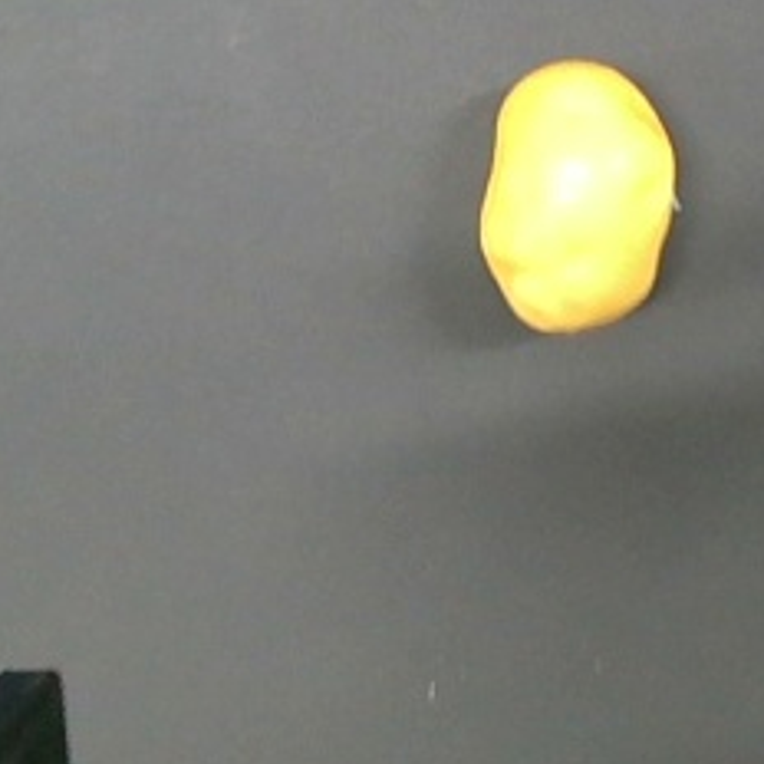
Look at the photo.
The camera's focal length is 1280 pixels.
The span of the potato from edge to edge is 6.6 cm.
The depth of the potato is 42.7 cm.
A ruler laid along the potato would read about 9.6 cm.
